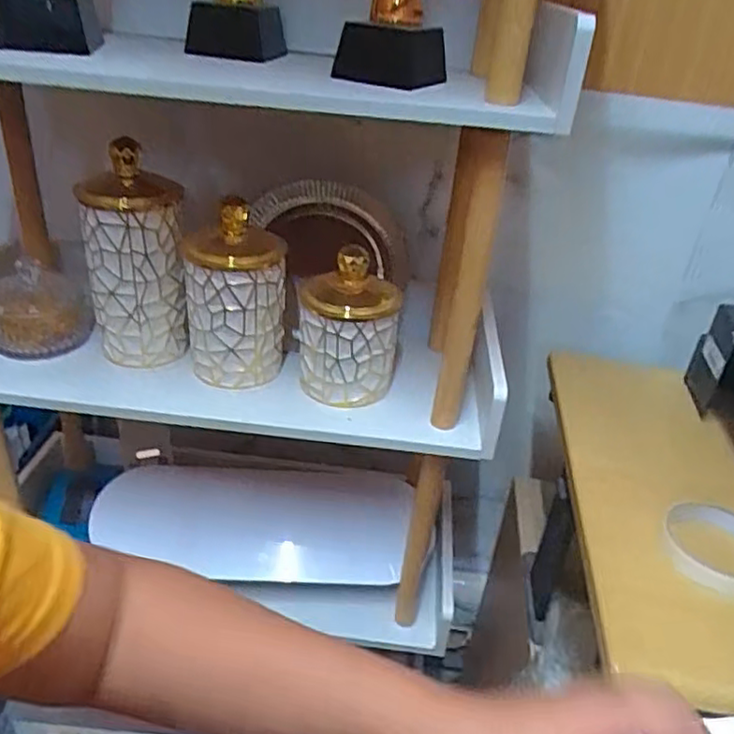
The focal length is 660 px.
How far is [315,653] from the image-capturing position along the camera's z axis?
0.36m

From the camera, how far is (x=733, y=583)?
52.4 centimetres

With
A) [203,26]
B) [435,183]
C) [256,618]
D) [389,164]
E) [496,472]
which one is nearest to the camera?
[256,618]

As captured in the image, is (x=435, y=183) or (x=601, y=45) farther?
(x=435, y=183)

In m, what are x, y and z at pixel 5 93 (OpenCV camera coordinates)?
(-0.414, -0.313, 0.754)

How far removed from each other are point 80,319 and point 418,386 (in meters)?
0.40

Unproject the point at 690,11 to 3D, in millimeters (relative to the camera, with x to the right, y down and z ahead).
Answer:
(393, -432, 802)

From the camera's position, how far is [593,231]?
909 millimetres

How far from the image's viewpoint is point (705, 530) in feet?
1.88

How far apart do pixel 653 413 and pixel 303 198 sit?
491 mm

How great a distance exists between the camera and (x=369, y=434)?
0.66m

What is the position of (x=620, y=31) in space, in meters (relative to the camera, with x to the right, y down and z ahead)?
(0.305, -0.404, 0.795)

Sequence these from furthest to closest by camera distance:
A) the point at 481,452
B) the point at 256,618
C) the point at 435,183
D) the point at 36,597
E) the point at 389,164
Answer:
1. the point at 435,183
2. the point at 389,164
3. the point at 481,452
4. the point at 256,618
5. the point at 36,597

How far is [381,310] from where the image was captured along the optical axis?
65.8 centimetres

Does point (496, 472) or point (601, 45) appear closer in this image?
point (601, 45)

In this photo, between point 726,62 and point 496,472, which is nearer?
point 726,62

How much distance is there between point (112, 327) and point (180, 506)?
0.38 m

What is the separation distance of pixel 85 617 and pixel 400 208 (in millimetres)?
726

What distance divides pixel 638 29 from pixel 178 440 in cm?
83.5

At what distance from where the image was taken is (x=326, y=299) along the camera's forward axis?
0.66m

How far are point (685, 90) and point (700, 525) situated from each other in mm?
620

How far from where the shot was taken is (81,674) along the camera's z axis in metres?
0.35

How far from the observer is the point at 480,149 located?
22.58 inches
